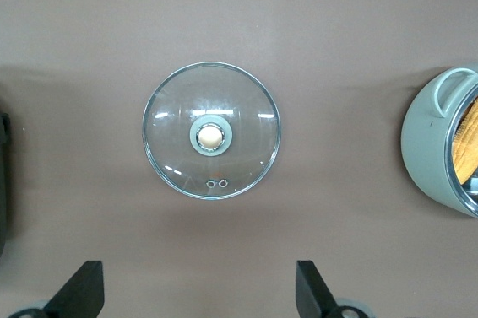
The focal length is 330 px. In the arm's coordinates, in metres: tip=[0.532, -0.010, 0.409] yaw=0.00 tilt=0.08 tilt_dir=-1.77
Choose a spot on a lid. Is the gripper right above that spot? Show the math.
Lid: at (212, 123)
Where the gripper would land: (218, 145)
Gap right in the picture ≈ -0.010 m
Gap up in the picture ≈ 0.033 m
Picture right, in the arm's axes = (cos(yaw), sin(yaw)) = (cos(0.00), sin(0.00)) = (1.000, 0.000)
Picture up, in the arm's axes = (-sin(yaw), cos(yaw)) = (0.000, 1.000)
Move = gap right × picture right + gap up × picture up = -0.010 × (1.000, 0.000) + 0.033 × (0.000, 1.000) = (-0.010, 0.033) m
New position = tip + move = (0.532, -0.010) + (-0.010, 0.033) = (0.522, 0.023) m
Distance to move = √((-0.010)² + 0.033²) = 0.034 m
Lined up (within 0.02 m)? 0.034 ≥ 0.02, so no
